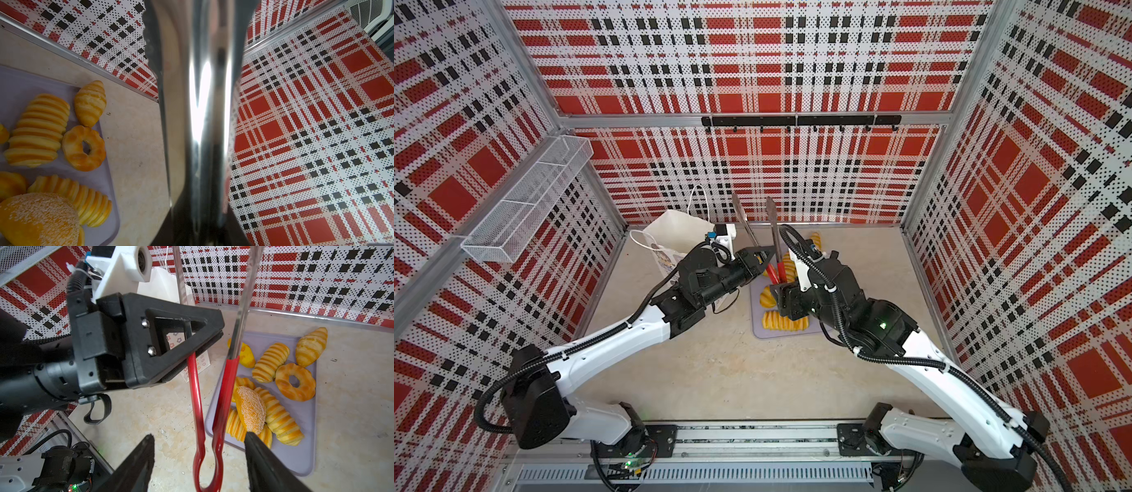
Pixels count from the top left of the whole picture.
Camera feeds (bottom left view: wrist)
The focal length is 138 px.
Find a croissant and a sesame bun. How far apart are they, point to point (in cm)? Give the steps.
Croissant: at (311, 346), depth ~ 39.5 cm
Sesame bun: at (250, 410), depth ~ 31.1 cm
Offset across the image ~ 25.1 cm
Depth offset = 39.5 - 31.1 = 8.4 cm
Distance = sqrt(offset across the image**2 + depth offset**2) = sqrt(25.1**2 + 8.4**2) = 26.5 cm
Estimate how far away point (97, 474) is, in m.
0.416
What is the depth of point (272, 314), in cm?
57.8
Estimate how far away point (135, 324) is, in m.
0.103
